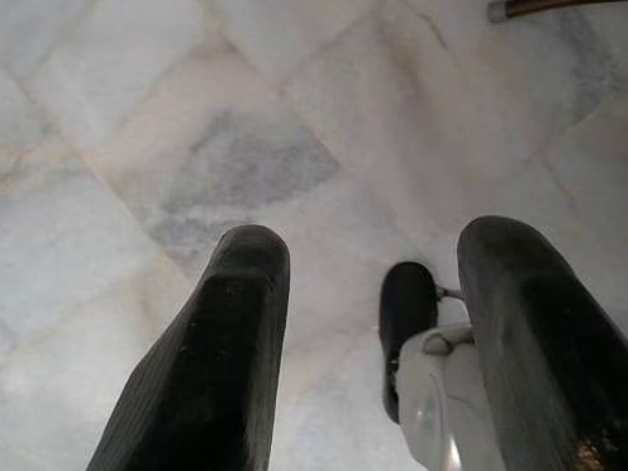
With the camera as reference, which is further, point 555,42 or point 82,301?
point 82,301

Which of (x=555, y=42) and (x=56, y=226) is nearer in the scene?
(x=555, y=42)

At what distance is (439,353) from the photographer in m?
0.330

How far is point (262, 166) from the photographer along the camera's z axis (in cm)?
67.0

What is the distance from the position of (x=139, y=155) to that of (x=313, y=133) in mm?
232

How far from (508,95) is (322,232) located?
294mm

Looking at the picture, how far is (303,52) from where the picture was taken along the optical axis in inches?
26.25

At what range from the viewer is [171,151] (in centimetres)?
68.5

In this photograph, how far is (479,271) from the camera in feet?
0.298

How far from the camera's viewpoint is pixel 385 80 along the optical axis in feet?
2.147

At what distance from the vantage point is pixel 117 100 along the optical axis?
696 mm

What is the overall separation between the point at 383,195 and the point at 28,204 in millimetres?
475

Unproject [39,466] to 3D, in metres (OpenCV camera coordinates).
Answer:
(-0.361, 0.305, 0.702)

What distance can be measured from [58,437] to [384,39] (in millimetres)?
673

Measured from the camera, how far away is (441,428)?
0.283 m

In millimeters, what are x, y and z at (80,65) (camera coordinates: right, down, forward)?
(-314, -230, 704)

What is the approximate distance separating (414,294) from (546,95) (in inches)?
11.92

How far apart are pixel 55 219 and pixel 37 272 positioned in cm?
7.5

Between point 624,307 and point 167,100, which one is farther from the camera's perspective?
point 167,100

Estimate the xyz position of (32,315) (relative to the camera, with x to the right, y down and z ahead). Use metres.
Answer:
(-0.374, 0.107, 0.706)

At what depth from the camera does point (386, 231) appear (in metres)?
0.650
